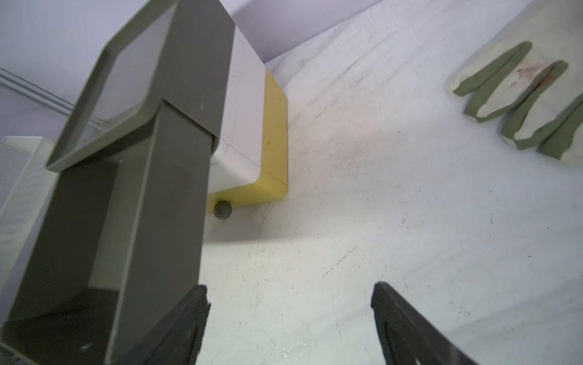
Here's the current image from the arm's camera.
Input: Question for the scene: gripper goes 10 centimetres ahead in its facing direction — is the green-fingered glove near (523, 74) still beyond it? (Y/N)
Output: Y
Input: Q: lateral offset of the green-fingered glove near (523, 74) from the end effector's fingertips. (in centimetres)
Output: right 25.1
